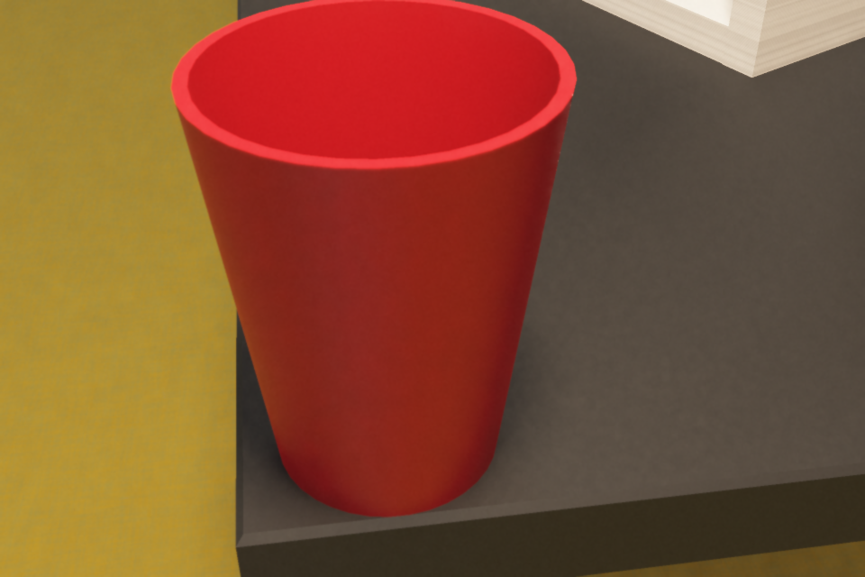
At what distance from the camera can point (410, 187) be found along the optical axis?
17.8 centimetres

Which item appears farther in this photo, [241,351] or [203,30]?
[203,30]

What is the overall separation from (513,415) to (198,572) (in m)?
1.05

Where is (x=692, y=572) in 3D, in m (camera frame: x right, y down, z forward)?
(0.308, 0.335, 1.230)

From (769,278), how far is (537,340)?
80 millimetres

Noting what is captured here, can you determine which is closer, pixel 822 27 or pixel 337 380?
pixel 337 380

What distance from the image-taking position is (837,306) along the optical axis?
30.8 centimetres

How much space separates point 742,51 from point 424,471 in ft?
0.91

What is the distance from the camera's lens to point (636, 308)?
1.007ft

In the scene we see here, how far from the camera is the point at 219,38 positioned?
218 mm

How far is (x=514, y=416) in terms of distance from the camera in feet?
0.89

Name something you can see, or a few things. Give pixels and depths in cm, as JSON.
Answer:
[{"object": "cup", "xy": [382, 246], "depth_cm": 18.6}]

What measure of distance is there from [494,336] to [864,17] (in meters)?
0.33

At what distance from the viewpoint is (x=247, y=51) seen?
226 mm

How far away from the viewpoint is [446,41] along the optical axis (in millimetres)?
237

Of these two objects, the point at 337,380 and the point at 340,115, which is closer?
the point at 337,380

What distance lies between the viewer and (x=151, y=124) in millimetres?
2149

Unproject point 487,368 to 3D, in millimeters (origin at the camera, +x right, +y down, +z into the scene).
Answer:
(12, 17, 222)
